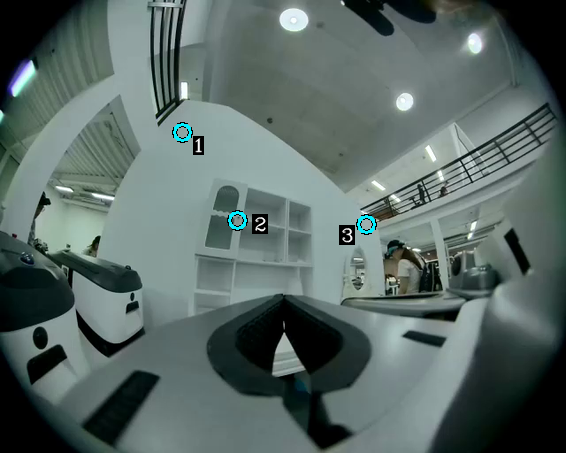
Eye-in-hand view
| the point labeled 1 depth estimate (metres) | 1.3 |
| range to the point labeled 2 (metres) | 1.0 |
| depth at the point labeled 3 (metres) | 2.2 |
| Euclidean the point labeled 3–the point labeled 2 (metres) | 2.3 |
